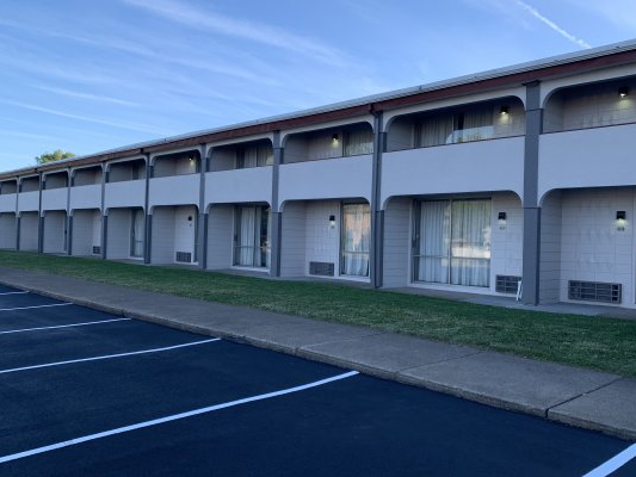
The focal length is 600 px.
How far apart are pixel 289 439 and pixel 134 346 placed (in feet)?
15.6

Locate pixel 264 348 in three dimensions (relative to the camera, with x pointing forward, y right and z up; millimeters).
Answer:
(9117, -821, -1689)

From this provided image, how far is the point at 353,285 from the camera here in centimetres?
1877

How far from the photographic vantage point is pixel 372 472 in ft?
14.8

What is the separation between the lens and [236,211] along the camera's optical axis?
25579 millimetres

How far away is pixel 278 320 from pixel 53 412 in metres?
5.69

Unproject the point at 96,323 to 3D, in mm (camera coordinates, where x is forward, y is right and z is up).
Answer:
(11281, -4191, -1611)

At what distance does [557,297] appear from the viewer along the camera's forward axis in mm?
15164

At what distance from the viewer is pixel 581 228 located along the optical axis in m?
15.0

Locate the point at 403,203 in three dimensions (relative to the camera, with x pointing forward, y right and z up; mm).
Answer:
(18570, 2684, 1100)

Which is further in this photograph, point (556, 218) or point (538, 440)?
point (556, 218)

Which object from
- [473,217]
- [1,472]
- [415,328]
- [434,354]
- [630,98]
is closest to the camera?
[1,472]

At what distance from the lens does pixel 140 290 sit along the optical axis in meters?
15.8

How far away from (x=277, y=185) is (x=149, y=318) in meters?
10.5

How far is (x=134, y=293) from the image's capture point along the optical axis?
1496 cm

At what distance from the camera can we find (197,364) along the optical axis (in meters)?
8.05

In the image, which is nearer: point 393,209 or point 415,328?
point 415,328

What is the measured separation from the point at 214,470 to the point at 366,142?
1679cm

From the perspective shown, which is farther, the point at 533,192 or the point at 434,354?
the point at 533,192

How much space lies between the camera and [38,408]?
5951 mm

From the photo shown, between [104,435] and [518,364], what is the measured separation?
521 cm

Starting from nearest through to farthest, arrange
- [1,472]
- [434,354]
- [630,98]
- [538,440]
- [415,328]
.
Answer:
[1,472] < [538,440] < [434,354] < [415,328] < [630,98]

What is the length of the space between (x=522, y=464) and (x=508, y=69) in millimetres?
11804
